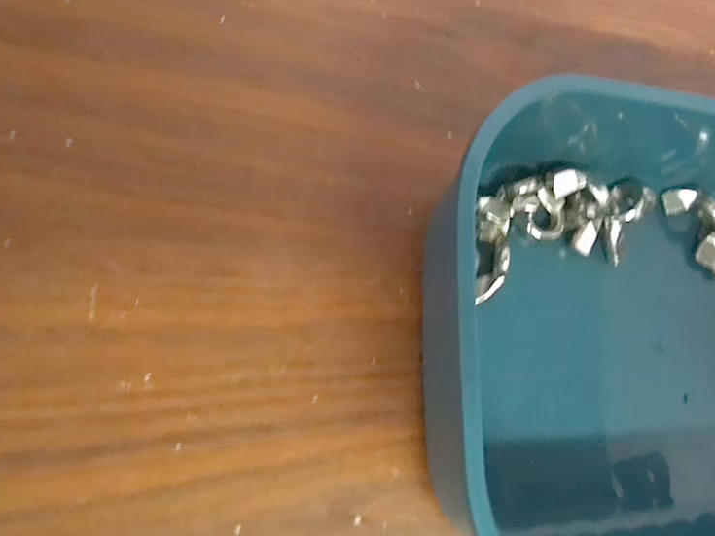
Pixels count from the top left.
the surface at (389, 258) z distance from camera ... 25.3 centimetres
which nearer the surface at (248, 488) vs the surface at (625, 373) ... The surface at (248, 488)
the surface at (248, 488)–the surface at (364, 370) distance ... 5.2 centimetres
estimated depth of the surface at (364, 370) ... 24.4 centimetres
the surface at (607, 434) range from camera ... 26.3 centimetres
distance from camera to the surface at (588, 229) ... 26.4 centimetres
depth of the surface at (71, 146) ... 23.1 centimetres
